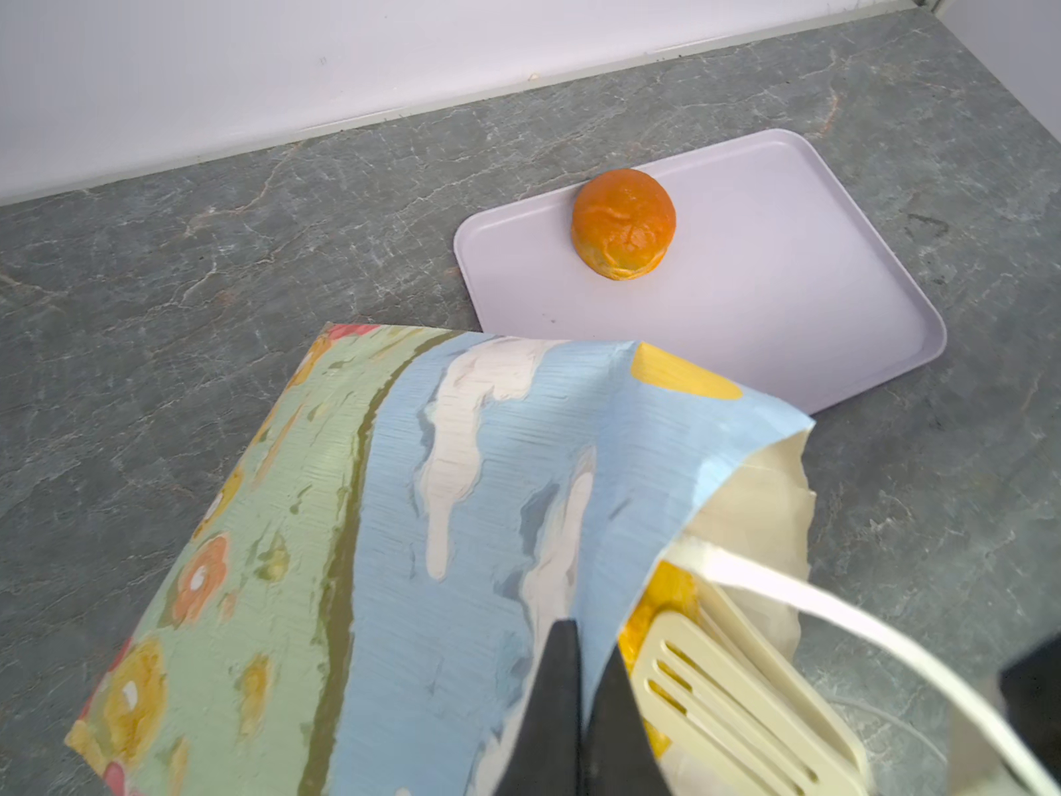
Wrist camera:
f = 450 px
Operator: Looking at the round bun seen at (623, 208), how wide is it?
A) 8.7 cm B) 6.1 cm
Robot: A
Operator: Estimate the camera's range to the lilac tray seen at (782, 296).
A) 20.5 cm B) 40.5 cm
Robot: B
